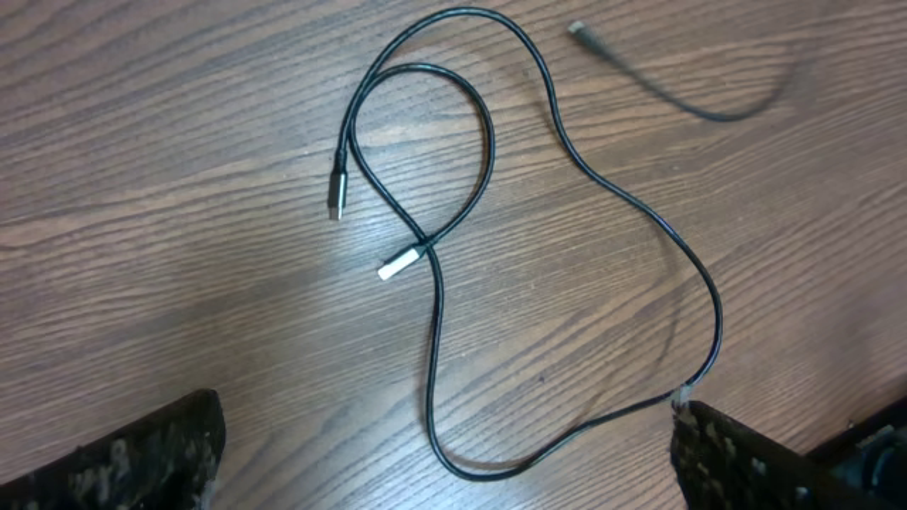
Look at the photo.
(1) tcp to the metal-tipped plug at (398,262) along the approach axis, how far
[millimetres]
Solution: 194
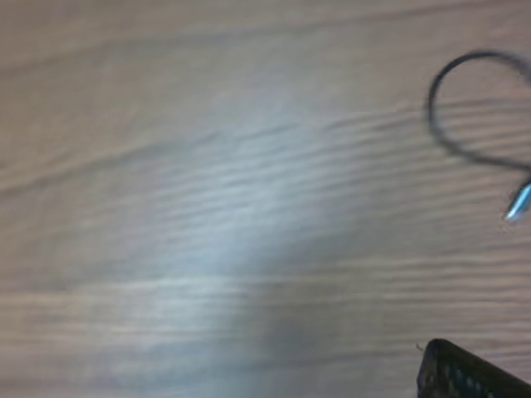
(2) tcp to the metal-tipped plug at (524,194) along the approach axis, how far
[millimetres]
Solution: 254
